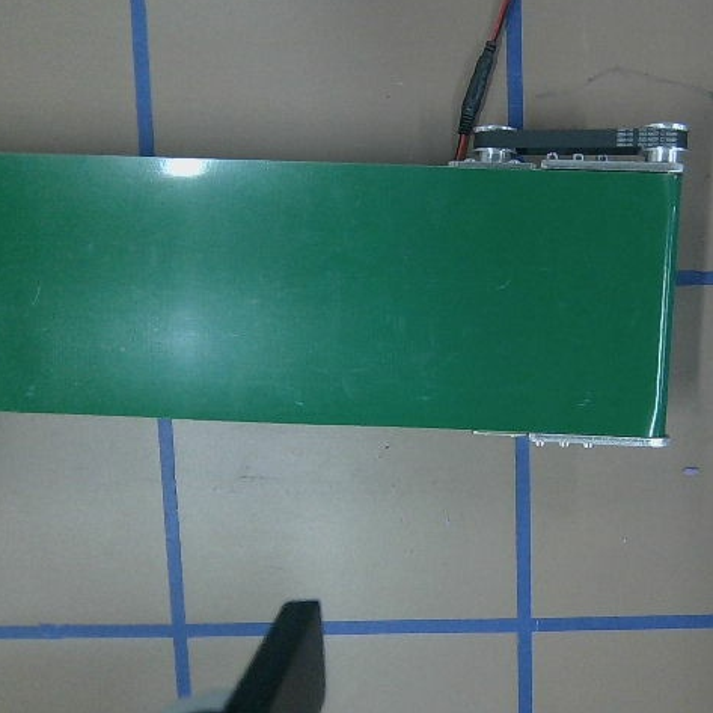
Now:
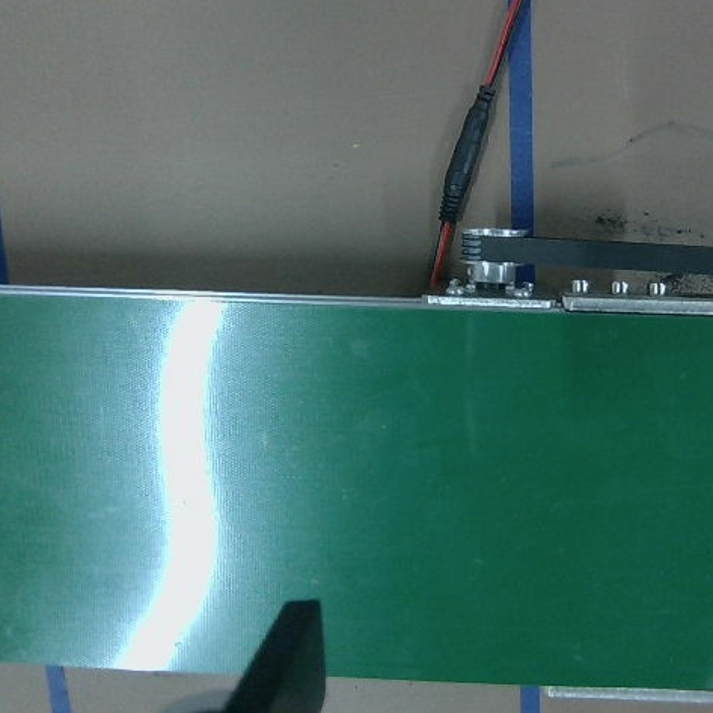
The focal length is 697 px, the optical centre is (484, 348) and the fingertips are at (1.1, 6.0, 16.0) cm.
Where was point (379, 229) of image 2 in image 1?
[416, 138]
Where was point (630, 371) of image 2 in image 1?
[584, 209]
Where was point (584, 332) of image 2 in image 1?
[552, 183]
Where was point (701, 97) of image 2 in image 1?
[636, 50]
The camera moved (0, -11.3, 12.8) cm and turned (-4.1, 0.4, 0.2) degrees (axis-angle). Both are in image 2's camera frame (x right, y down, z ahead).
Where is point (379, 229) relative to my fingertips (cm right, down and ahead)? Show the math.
Match in image 1: (416, 138)
Lens distortion: small
Corrected for the turn = (416, 138) rotated by (4.1, -0.4, -0.2) degrees = (409, 82)
Shift in y = 82 - 229 = -147 px
Pixels from centre = 82 - 348 = -266 px
Depth = (focal length * move down - pixels from centre * move ahead) / shift = (697 * (-11.3) - (-266) * 12.8) / (-147) = (-7876.1 - (-3404.8)) / (-147) = -4471.3 / (-147) = 30.4 cm
Right of the camera = (x - centre x) * depth / focal length = (379 - 484) * 30.4 / 697 = -4.6 cm
Down from the camera = (y - centre y) * depth / focal length = (229 - 348) * 30.4 / 697 = -5.2 cm
Offset = (right, down, depth) - fingertips = (-4.6, -5.2, 30.4) - (1.1, 6.0, 16.0) = (-5.7, -11.2, 14.4) cm
Between the fingers? no
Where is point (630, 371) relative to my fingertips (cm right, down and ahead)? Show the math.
Match in image 1: (584, 209)
Lens distortion: small
Corrected for the turn = (584, 209) rotated by (4.1, -0.4, -0.2) degrees = (580, 156)
Shift in y = 156 - 371 = -215 px
Pixels from centre = 156 - 348 = -192 px
Depth = (focal length * move down - pixels from centre * move ahead) / shift = (697 * (-11.3) - (-192) * 12.8) / (-215) = (-7876.1 - (-2457.6)) / (-215) = -5418.5 / (-215) = 25.2 cm
Right of the camera = (x - centre x) * depth / focal length = (630 - 484) * 25.2 / 697 = 5.3 cm
Down from the camera = (y - centre y) * depth / focal length = (371 - 348) * 25.2 / 697 = 0.8 cm
Offset = (right, down, depth) - fingertips = (5.3, 0.8, 25.2) - (1.1, 6.0, 16.0) = (4.2, -5.2, 9.2) cm
Between the fingers? no
